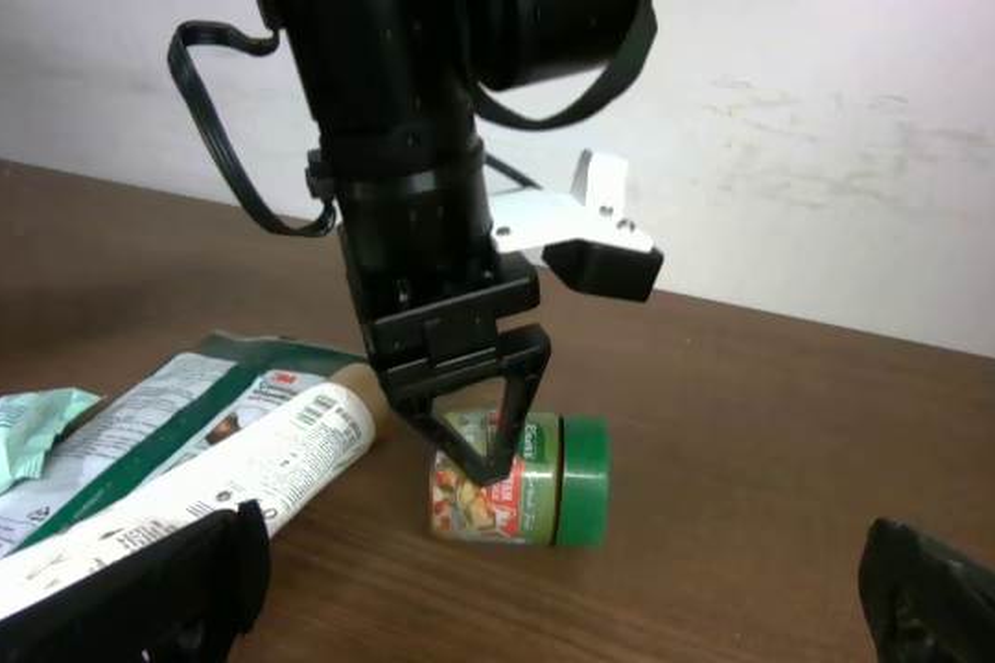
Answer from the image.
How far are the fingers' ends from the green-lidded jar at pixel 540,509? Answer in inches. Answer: 7.9
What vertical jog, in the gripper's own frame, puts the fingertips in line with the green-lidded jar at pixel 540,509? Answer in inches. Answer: down by 5.0
